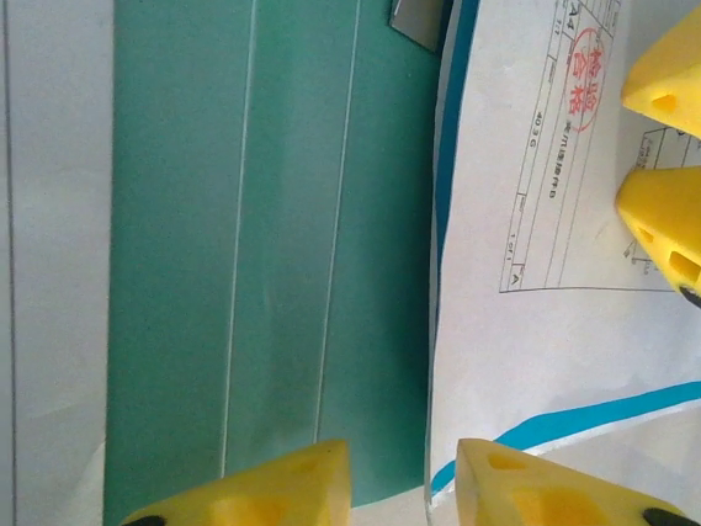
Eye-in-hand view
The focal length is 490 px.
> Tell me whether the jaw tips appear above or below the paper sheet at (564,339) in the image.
below
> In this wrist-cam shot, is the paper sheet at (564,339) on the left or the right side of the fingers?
right
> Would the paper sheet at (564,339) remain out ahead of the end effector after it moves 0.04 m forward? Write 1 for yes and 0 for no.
1
